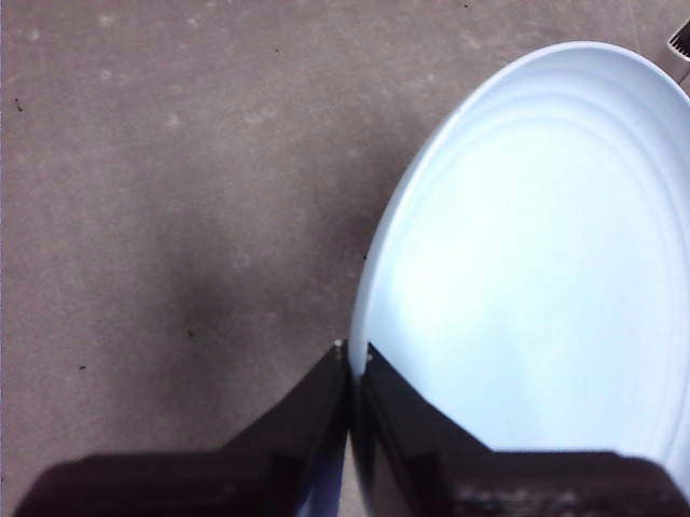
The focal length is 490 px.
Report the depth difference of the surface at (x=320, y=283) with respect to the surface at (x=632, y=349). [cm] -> ~18.7 cm
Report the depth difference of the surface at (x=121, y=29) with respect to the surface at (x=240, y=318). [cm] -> ~10.7 cm
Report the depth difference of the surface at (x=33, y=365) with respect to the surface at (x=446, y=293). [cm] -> ~17.5 cm
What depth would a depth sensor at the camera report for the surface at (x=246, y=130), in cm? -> ~44.4 cm
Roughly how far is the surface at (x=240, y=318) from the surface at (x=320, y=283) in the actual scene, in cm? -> ~6.7 cm
